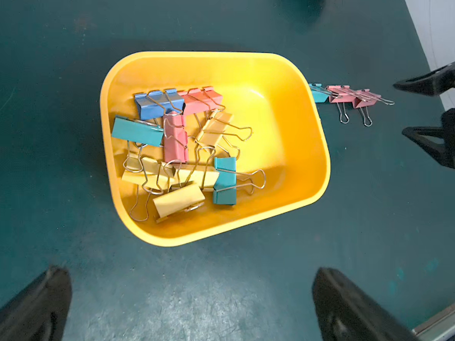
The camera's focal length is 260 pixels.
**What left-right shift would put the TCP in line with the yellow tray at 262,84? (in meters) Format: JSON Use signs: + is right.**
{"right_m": 0.091}

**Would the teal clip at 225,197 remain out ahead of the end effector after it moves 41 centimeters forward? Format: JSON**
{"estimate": false}

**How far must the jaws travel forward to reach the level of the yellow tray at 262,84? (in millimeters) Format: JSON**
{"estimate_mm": 271}

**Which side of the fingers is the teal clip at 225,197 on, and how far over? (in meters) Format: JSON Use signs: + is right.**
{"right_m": 0.037}

